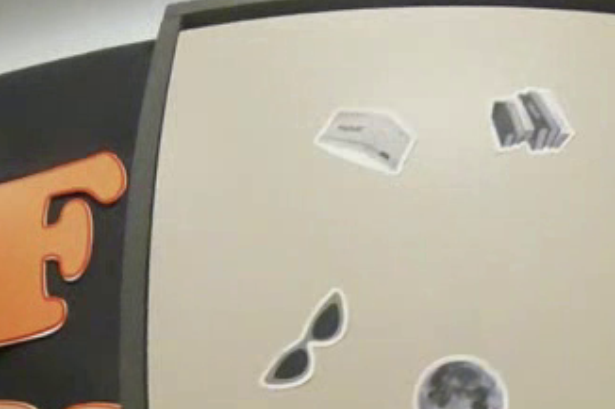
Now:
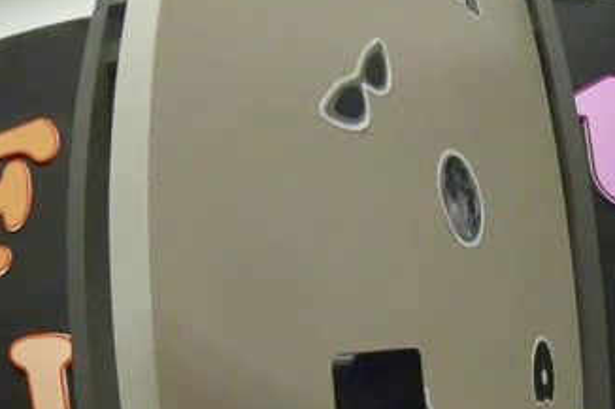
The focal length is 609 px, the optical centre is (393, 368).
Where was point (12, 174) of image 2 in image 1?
[71, 214]
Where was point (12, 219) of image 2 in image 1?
[69, 267]
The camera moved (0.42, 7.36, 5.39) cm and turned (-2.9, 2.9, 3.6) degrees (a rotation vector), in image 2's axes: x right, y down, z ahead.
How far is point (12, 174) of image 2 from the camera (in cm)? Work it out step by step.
Match in image 1: (71, 214)
Lens distortion: too large to triangulate
Depth by eye ≈ 77.9 cm
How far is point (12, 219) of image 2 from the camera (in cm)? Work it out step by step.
Match in image 1: (69, 267)
Lens distortion: too large to triangulate
Depth by eye ≈ 78.4 cm
